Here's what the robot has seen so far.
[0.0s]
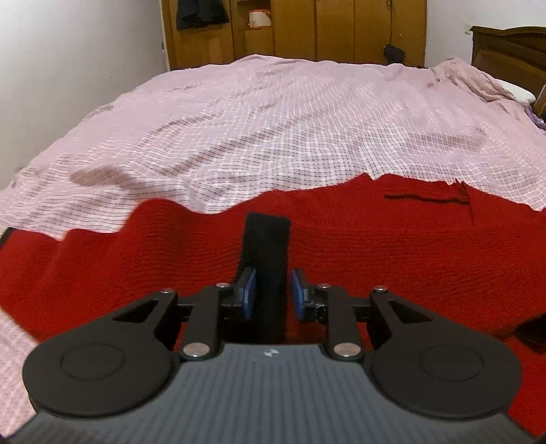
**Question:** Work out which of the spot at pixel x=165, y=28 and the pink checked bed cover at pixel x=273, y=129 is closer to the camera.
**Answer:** The pink checked bed cover at pixel x=273, y=129.

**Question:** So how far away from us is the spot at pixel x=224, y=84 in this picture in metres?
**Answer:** 0.718 metres.

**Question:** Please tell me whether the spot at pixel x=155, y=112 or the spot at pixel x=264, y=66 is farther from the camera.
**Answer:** The spot at pixel x=264, y=66.

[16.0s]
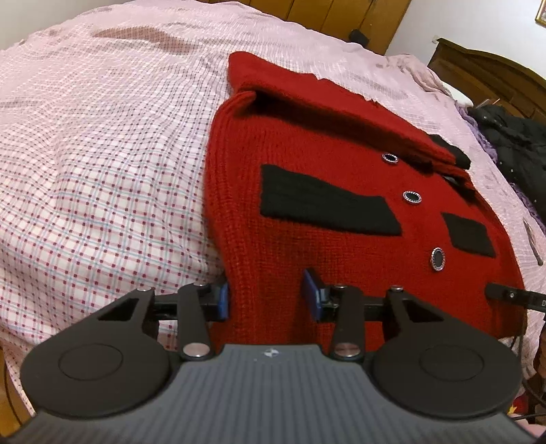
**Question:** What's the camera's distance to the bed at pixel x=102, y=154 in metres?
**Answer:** 0.148 metres.

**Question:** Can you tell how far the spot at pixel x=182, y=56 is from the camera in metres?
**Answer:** 0.331 metres.

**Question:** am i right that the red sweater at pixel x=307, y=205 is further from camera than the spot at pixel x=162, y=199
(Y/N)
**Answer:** Y.

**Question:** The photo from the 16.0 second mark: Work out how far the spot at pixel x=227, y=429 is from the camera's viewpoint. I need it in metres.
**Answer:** 0.035 metres.

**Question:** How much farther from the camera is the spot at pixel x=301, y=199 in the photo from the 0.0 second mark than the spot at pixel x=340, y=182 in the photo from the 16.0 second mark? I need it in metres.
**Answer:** 0.042 metres.

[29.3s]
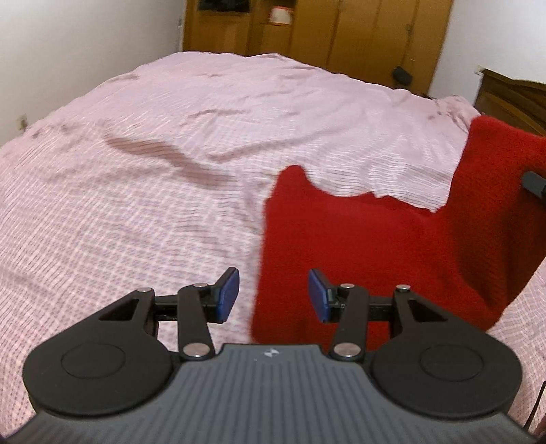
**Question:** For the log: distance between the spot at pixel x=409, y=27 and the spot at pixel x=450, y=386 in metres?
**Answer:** 2.963 metres.

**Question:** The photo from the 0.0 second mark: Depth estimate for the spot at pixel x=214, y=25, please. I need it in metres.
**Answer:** 2.369 metres.

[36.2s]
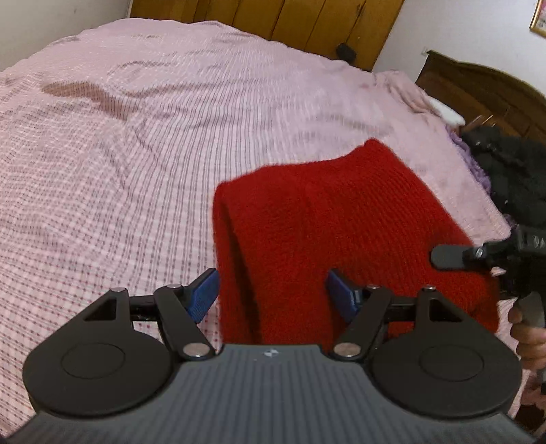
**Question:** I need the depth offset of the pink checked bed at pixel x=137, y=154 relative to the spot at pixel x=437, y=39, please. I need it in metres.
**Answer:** -1.171 metres.

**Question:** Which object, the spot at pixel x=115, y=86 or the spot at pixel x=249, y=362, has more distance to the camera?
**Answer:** The spot at pixel x=115, y=86.

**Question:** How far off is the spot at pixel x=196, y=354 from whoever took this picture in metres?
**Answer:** 0.057 metres.

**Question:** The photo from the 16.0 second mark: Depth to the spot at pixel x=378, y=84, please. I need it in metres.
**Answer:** 0.552 metres.

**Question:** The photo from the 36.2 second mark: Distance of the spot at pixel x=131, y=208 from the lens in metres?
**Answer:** 0.212 metres.

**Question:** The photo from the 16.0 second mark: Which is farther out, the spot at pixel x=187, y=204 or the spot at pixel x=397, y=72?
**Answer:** The spot at pixel x=397, y=72.

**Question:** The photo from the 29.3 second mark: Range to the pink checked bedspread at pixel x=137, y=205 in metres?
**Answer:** 0.286 metres.

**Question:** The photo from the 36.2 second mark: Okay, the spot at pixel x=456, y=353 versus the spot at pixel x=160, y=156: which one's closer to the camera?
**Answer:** The spot at pixel x=456, y=353.

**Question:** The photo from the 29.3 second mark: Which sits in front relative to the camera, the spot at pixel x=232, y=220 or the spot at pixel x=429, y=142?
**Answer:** The spot at pixel x=232, y=220.

